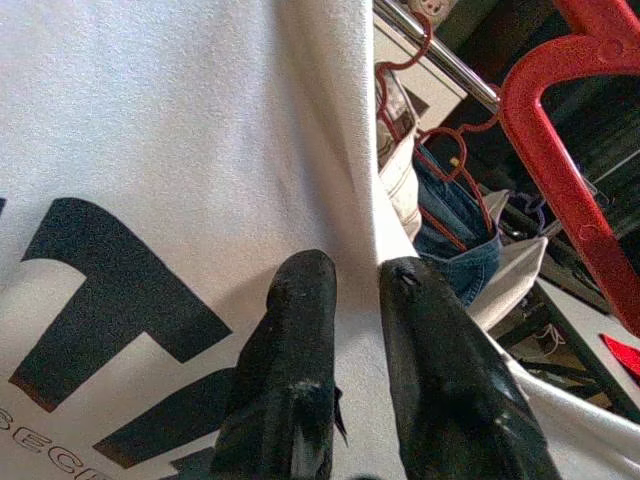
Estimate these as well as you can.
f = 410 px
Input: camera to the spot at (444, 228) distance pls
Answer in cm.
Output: 64.5 cm
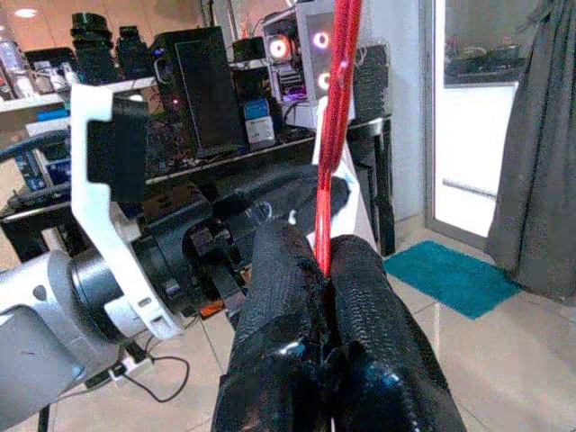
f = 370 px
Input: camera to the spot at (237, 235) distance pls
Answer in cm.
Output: 16.9 cm
